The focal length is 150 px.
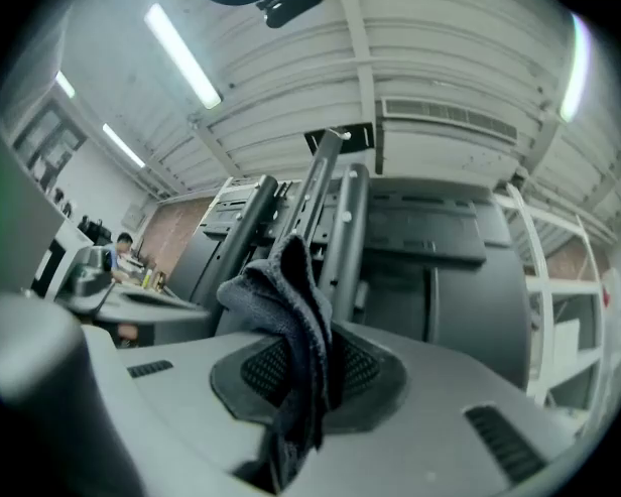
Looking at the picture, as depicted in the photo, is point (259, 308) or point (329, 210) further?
point (329, 210)

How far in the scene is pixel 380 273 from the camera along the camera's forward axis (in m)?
0.278

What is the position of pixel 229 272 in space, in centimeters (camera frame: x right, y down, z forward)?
(-14.3, 4.3, 24.8)

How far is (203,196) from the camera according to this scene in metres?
2.614

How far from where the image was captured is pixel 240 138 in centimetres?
171.7

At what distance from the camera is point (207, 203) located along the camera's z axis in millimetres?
2497

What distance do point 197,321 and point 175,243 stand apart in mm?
3158

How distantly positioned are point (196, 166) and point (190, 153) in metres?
0.330

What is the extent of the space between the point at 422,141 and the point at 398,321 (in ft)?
4.752

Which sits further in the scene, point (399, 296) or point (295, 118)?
point (295, 118)

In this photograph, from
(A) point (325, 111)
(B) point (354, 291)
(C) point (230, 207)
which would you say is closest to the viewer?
(B) point (354, 291)

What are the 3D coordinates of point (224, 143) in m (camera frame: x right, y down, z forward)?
(-1.296, -1.571, 1.833)

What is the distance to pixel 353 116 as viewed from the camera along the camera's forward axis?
3.878 ft

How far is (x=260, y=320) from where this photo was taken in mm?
79

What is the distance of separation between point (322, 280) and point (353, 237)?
69mm

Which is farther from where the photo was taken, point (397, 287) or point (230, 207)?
point (230, 207)

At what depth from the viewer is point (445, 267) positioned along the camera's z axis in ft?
0.618

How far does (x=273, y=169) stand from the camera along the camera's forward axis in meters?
2.131

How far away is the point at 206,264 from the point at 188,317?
429 mm

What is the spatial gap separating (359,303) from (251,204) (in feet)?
0.937

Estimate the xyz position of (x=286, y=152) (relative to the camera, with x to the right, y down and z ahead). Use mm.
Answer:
(-315, -1266, 1801)

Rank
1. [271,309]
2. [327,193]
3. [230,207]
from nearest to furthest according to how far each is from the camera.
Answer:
[271,309] → [327,193] → [230,207]

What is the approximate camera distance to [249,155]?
6.502ft
